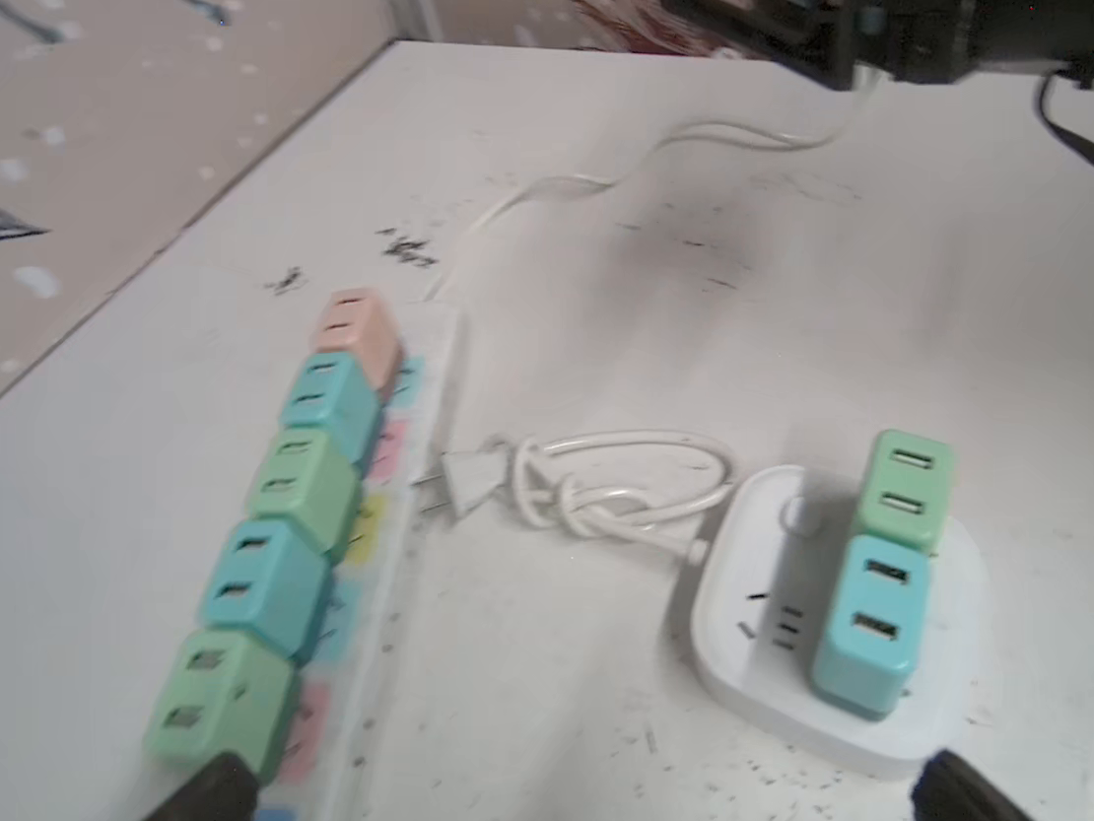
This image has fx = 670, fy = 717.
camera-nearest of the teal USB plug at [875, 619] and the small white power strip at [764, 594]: the teal USB plug
